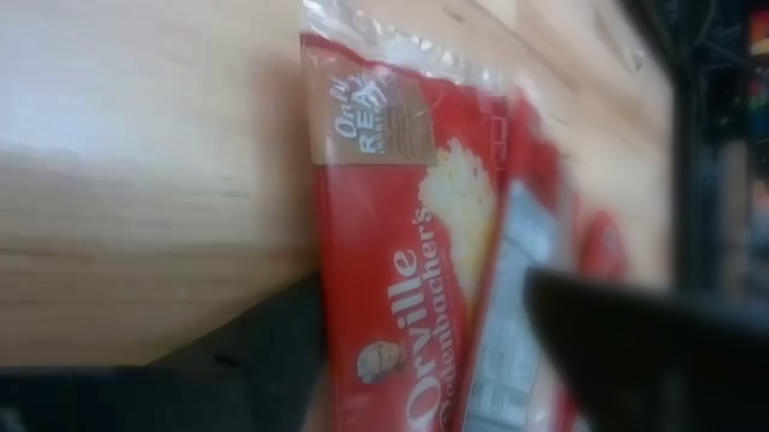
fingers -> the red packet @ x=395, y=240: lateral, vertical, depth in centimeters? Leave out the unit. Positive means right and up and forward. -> (-0.8, 1.9, -1.0)
